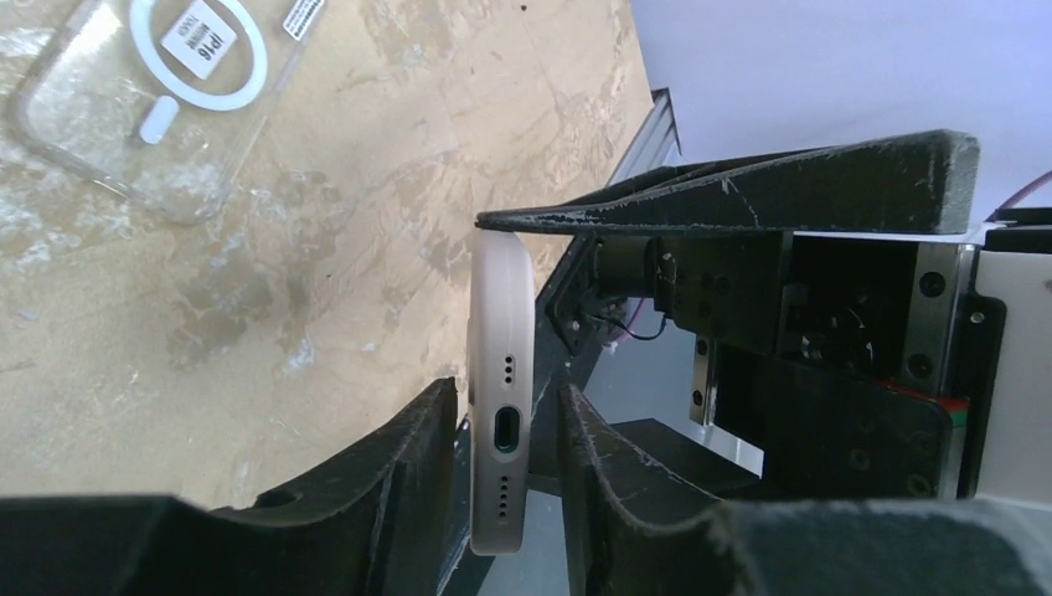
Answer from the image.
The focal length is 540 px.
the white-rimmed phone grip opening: 1.3 cm.
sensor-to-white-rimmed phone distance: 11.4 cm.
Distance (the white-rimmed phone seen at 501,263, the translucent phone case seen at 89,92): 20.8 cm.
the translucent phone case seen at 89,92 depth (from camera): 20.9 cm.
